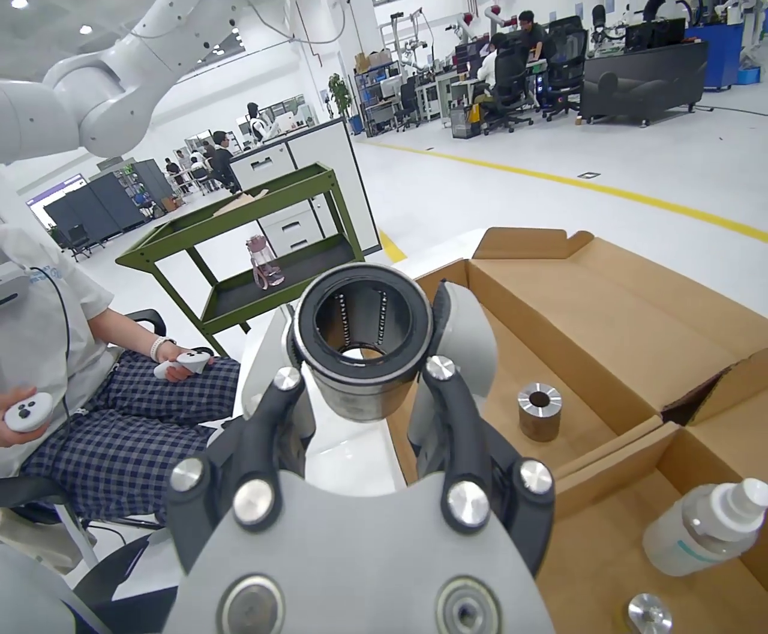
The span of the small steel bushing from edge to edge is 0.04 meters.
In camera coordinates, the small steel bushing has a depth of 0.26 meters.
